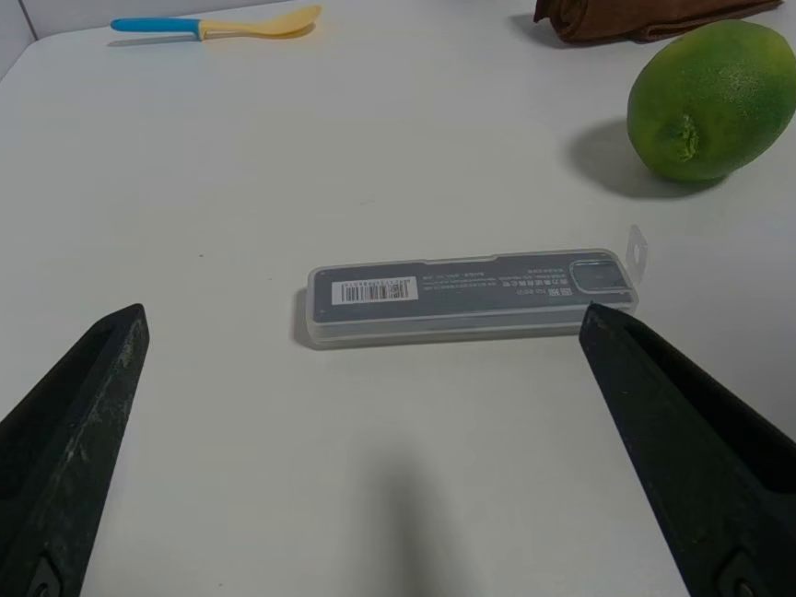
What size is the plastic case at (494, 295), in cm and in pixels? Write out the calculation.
Actual size ≈ 12.3 cm
Endpoints: (306, 308), (633, 287)
Apparent size = √((633 − 306)² + (308 − 287)²) = 328 px
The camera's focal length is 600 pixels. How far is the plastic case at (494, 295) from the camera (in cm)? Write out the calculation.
Distance from the camera = focal length × actual size / apparent size = 600 × 12.3 / 328 = 22.5 cm
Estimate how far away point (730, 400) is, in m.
0.088
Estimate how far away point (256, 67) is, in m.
0.439
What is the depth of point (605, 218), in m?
0.274
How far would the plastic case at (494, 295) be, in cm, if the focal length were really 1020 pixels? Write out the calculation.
Distance from the camera = focal length × actual size / apparent size = 1020 × 12.3 / 328 = 38.2 cm
